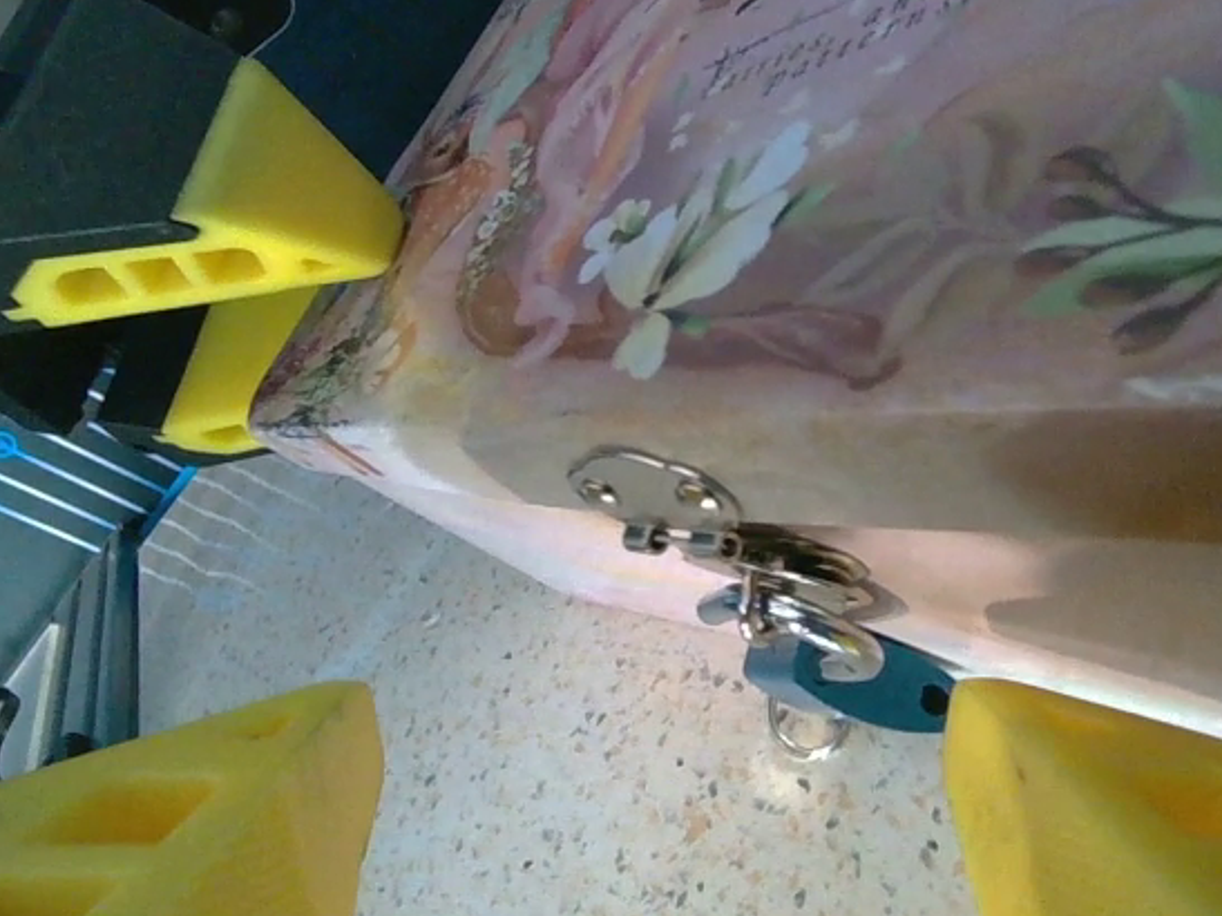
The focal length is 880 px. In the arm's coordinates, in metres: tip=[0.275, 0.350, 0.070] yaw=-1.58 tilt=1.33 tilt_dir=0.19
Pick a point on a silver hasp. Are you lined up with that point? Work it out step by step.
Silver hasp: at (655, 499)
Spot straight below the gripper: (928, 867)
Offset right in the picture ≈ 0.011 m (as if seen from straight overhead; perspective puts the point's pixel left of the landing spot)
Offset up in the picture ≈ 0.017 m
Picture right, in the arm's axes = (cos(yaw), sin(yaw)) = (cos(-1.58), sin(-1.58)) = (-0.009, -1.000)
Picture up, in the arm's axes = (-sin(yaw), cos(yaw)) = (1.000, -0.009)
Move = offset right × picture right + offset up × picture up = 0.011 × (-0.009, -1.000) + 0.017 × (1.000, -0.009) = (0.017, -0.011) m
Target = tip + move = (0.275, 0.350) + (0.017, -0.011) = (0.292, 0.339) m
Distance to move = √(0.017² + (-0.011)²) = 0.02025 m
Lined up (within 0.02 m)? 0.02025 ≥ 0.02, so no
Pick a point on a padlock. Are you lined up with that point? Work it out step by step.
Padlock: at (863, 678)
Spot straight below the gripper: (928, 867)
Offset right in the picture ≈ 0.011 m (as if seen from straight overhead; perspective puts the point's pixel left of the landing spot)
Offset up in the picture ≈ 0.013 m
Picture right, in the arm's axes = (cos(yaw), sin(yaw)) = (cos(-1.58), sin(-1.58)) = (-0.009, -1.000)
Picture up, in the arm's axes = (-sin(yaw), cos(yaw)) = (1.000, -0.009)
Move = offset right × picture right + offset up × picture up = 0.011 × (-0.009, -1.000) + 0.013 × (1.000, -0.009) = (0.013, -0.011) m
Target = tip + move = (0.275, 0.350) + (0.013, -0.011) = (0.288, 0.339) m
Distance to move = √(0.013² + (-0.011)²) = 0.017 m
Lined up (within 0.02 m)? 0.017 < 0.02, so yes
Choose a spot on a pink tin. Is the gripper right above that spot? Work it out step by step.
Pink tin: at (979, 148)
Spot straight below the gripper: (928, 867)
Offset right in the picture ≈ 0.056 m
Offset up in the picture ≈ 0.020 m
Picture right, in the arm's axes = (cos(yaw), sin(yaw)) = (cos(-1.58), sin(-1.58)) = (-0.009, -1.000)
Picture up, in the arm's axes = (-sin(yaw), cos(yaw)) = (1.000, -0.009)
Move = offset right × picture right + offset up × picture up = 0.056 × (-0.009, -1.000) + 0.020 × (1.000, -0.009) = (0.019, -0.056) m
Target = tip + move = (0.275, 0.350) + (0.019, -0.056) = (0.294, 0.294) m
Distance to move = √(0.019² + (-0.056)²) = 0.059 m
Lined up (within 0.02 m)? 0.059 ≥ 0.02, so no
